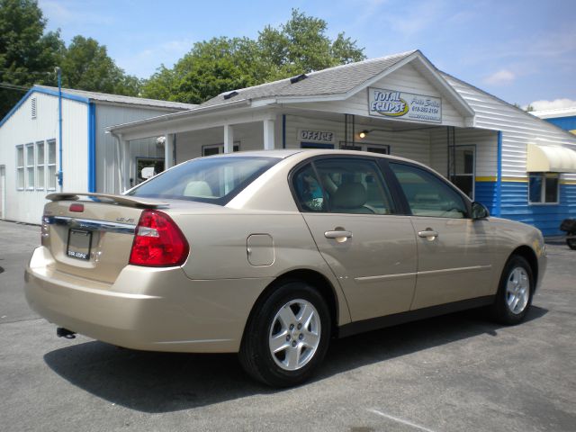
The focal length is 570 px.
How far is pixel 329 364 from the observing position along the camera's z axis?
172 inches

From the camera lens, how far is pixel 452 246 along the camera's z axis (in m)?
4.93

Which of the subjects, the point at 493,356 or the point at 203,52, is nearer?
the point at 493,356

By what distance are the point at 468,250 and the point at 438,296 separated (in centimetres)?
55

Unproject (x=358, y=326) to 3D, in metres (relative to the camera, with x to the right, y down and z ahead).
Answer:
(0.53, 0.82, 4.27)

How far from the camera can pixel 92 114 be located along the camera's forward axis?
17094 millimetres

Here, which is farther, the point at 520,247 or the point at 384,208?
the point at 520,247

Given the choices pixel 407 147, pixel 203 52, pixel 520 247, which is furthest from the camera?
pixel 203 52

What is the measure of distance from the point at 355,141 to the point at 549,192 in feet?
21.9

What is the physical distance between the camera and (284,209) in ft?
12.8

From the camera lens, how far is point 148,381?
3.94 meters

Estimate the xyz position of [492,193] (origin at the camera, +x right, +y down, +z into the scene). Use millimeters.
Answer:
(5587, -602, 15648)

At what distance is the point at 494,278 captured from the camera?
5422 mm

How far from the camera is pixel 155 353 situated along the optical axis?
14.9 feet

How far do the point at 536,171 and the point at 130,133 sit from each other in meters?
11.6

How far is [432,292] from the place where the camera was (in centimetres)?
477

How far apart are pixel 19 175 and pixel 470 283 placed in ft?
69.7

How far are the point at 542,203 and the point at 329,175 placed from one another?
47.7 ft

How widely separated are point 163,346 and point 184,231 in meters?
0.67

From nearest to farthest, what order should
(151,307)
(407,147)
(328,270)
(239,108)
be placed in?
(151,307) < (328,270) < (239,108) < (407,147)

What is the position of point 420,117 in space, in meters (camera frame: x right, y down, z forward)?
(3.05, -2.26, 13.17)

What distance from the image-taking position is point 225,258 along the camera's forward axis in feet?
11.3

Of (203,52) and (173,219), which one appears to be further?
(203,52)
